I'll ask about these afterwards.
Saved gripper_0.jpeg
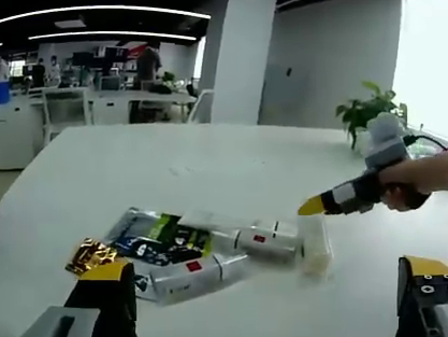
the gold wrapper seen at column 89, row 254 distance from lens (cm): 26.2
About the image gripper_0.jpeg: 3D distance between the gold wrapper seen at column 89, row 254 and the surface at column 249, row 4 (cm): 317.8
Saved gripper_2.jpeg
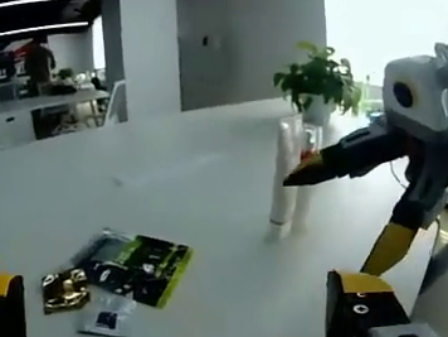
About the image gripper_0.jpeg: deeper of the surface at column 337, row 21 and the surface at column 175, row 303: surface at column 337, row 21
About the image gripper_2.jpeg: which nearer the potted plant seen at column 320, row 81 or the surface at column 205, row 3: potted plant seen at column 320, row 81
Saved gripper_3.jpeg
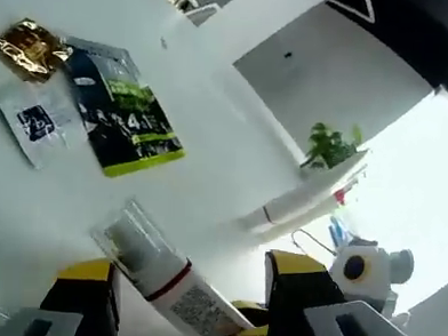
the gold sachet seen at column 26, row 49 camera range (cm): 12.6
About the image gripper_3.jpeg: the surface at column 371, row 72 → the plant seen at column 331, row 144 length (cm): 227.9
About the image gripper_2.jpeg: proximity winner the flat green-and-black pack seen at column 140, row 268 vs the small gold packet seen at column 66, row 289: small gold packet
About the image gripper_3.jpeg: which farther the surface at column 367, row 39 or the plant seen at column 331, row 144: surface at column 367, row 39
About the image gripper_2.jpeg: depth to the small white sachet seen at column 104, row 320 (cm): 24.5
